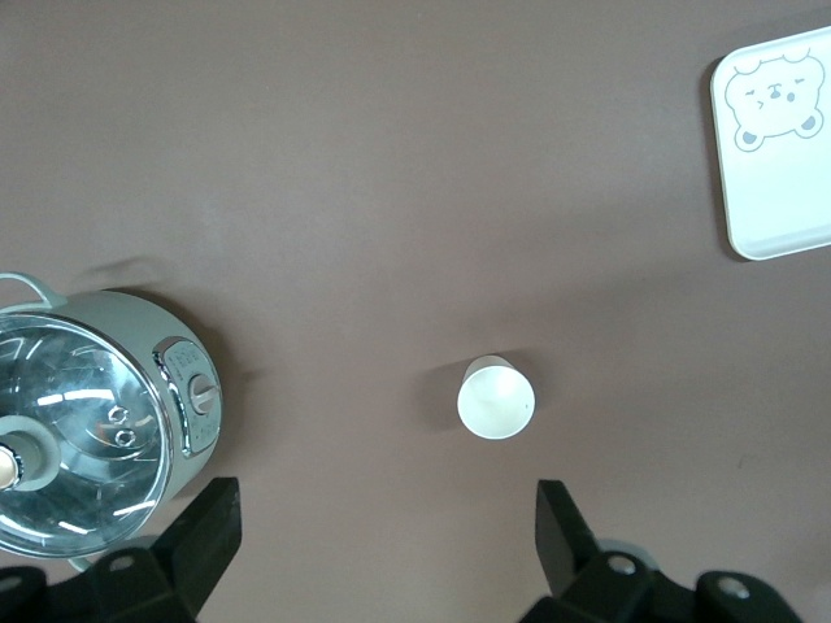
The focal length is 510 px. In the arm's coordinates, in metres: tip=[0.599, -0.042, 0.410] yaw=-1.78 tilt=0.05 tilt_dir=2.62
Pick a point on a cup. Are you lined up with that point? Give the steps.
Cup: pixel (495, 405)
Going straight down, the gripper lands at: (416, 320)
Gap right in the image ≈ 0.079 m
Gap up in the image ≈ -0.076 m
Image right, in the arm's axes = (cos(yaw), sin(yaw)) = (cos(-1.78), sin(-1.78)) = (-0.208, -0.978)
Image up, in the arm's axes = (-sin(yaw), cos(yaw)) = (0.978, -0.208)
Move = gap right × image right + gap up × image up = 0.079 × (-0.208, -0.978) + (-0.076) × (0.978, -0.208) = (-0.091, -0.061) m
Goal = tip + move = (0.599, -0.042) + (-0.091, -0.061) = (0.508, -0.103) m
Length of the move = √((-0.091)² + (-0.061)²) = 0.110 m
Lined up (within 0.02 m)? 0.110 ≥ 0.02, so no
